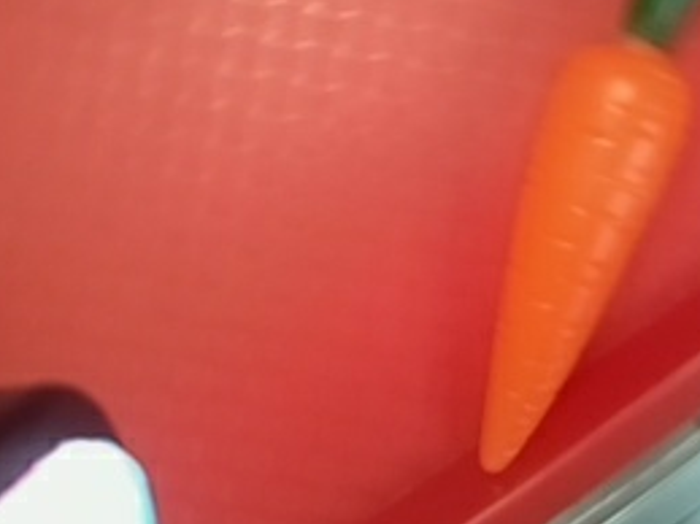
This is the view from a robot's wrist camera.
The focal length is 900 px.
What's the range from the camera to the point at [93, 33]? approximately 207 mm
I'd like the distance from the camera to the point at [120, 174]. approximately 210 mm
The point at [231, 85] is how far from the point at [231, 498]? approximately 94 mm
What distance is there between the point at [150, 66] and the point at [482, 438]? approximately 112 mm
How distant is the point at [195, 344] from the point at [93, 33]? approximately 75 mm
